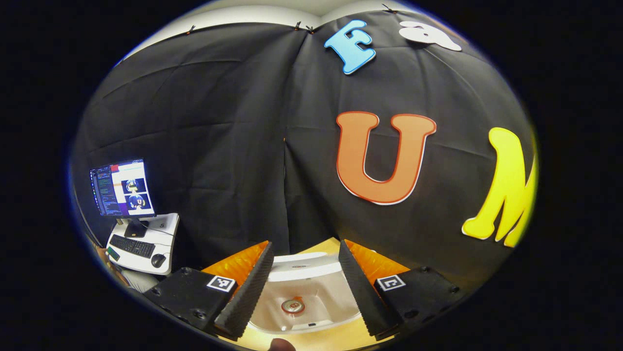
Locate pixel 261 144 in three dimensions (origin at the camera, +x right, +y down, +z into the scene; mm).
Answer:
(-215, -152, 635)

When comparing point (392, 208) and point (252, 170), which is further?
point (252, 170)

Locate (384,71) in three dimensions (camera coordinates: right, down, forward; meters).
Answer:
(0.229, -0.371, 0.346)

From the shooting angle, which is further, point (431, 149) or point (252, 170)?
point (252, 170)

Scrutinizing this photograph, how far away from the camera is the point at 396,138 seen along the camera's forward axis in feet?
1.21

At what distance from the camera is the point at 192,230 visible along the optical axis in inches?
26.55

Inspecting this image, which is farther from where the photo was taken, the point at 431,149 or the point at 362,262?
the point at 431,149

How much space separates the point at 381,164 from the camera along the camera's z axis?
1.353 ft

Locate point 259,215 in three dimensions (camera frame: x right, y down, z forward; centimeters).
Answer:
(-26.1, 22.4, 72.1)

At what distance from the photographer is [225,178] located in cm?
64.5

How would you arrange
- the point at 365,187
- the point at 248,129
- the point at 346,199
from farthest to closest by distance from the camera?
the point at 248,129 → the point at 346,199 → the point at 365,187

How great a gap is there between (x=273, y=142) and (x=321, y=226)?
1.550ft

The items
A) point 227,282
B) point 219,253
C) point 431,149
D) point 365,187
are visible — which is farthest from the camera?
point 219,253

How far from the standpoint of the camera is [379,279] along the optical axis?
66mm

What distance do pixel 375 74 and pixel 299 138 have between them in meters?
0.40

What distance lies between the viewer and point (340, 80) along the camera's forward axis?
477mm

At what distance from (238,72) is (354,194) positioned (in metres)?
0.75

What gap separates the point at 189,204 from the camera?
629 mm

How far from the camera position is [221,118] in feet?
1.80

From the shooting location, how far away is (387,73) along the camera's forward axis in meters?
0.34

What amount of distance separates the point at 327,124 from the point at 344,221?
40.0 centimetres

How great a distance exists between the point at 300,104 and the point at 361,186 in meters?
0.43

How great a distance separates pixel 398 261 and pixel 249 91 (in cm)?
91.9
